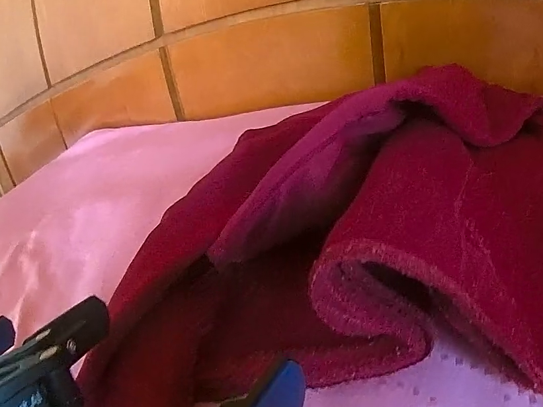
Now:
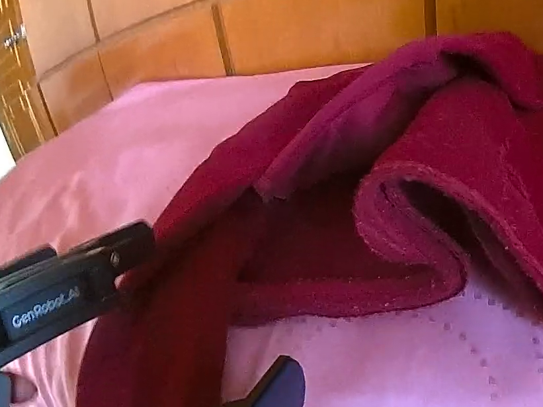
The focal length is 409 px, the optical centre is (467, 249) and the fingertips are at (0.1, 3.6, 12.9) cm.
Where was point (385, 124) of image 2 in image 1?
[336, 182]
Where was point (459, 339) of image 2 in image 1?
[430, 403]
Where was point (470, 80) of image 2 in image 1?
[420, 125]
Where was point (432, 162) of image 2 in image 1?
[386, 238]
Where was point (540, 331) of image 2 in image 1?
[511, 388]
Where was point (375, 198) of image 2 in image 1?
[331, 276]
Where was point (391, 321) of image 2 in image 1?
[359, 389]
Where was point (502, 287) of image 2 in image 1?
[468, 347]
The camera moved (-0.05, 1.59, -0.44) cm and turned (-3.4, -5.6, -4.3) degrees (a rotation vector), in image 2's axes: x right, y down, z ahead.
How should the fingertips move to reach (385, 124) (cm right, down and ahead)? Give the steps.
In image 1: (336, 182)
Lens distortion: small
With the camera's turn undone = (336, 182) rotated by (3.4, 5.6, 4.3) degrees = (384, 151)
Shift in y = 151 - 124 = 27 px
Pixels from centre = 151 - 249 = -98 px
Depth = (focal length * move down - pixels from centre * move ahead) / shift = (409 * 1.59 - (-98) * (-0.44)) / 27 = (650.31 - 43.12) / 27 = 607.19 / 27 = 22.5 cm
Right of the camera ~ -4.7 cm
Down from the camera ~ -7.2 cm
From the fingertips = (right, down, depth) - fingertips = (-4.7, -7.2, 22.5) - (0.1, 3.6, 12.9) = (-4.8, -10.8, 9.6) cm
Between the fingers? no
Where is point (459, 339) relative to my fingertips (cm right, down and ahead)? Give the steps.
In image 1: (430, 403)
Lens distortion: too large to triangulate
Depth by eye ~ 16.8 cm
Right of the camera = (x - centre x) * depth / focal length = (459 - 467) * 16.8 / 409 = -0.3 cm
Down from the camera = (y - centre y) * depth / focal length = (339 - 249) * 16.8 / 409 = 3.7 cm
From the fingertips = (right, down, depth) - fingertips = (-0.3, 3.7, 16.8) - (0.1, 3.6, 12.9) = (-0.4, 0.1, 3.9) cm
Between the fingers? no
